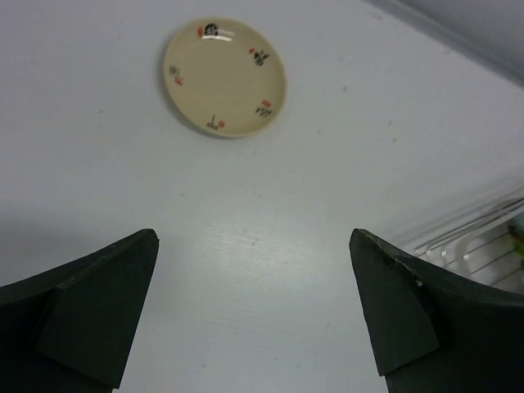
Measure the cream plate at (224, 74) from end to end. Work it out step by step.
True span: about 15.1 cm
Endpoints: (179, 31), (269, 122)
Apparent span = sqrt((269 - 179)^2 + (122 - 31)^2) = 128 px
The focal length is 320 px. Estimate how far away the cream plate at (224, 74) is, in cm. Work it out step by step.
Distance = focal length * true span / apparent span = 320 * 15.1 / 128 = 37.8 cm
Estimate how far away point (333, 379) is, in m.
0.386
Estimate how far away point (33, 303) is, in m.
0.070
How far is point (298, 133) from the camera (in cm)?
42.1
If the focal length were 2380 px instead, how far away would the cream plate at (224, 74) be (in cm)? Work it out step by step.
Distance = focal length * true span / apparent span = 2380 * 15.1 / 128 = 280.8 cm
